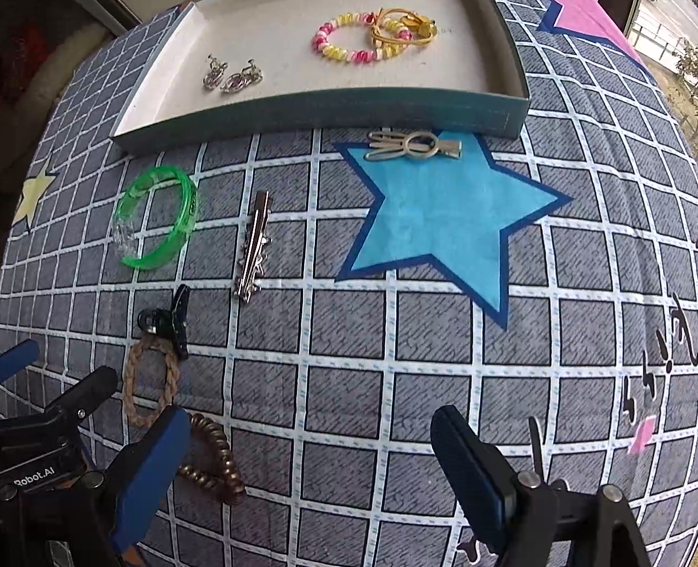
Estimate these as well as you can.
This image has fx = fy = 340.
Input: Tell me the distance from the viewpoint to the shallow green-walled tray at [317, 112]. Give it in inches. Number only.
Output: 7.0
Input: The gold rabbit-shaped clip at [413, 145] to the shallow green-walled tray at [317, 112], how far (inches)? Number only.
Output: 2.3
Input: How far apart are the spot at pixel [327, 92] and the spot at pixel [202, 533] in real space, point to point (inches)? Number only.
Output: 10.5
Input: what is distance of the gold rabbit-shaped clip at [413, 145] to the camera
Give it in inches. Number only.
Output: 7.0
Input: Please compare the spot at pixel [202, 533] and the spot at pixel [126, 66] and say which is nearer to the camera.
Output: spot at pixel [202, 533]
Input: distance from camera to the spot at pixel [542, 414] (inches)? Number only.
Output: 5.3
Input: What's the camera's distance to the spot at pixel [260, 280] (inches)? Number only.
Output: 7.0
Input: From this vantage point, how far off is the spot at pixel [327, 92] (inches)? Number only.
Output: 6.3
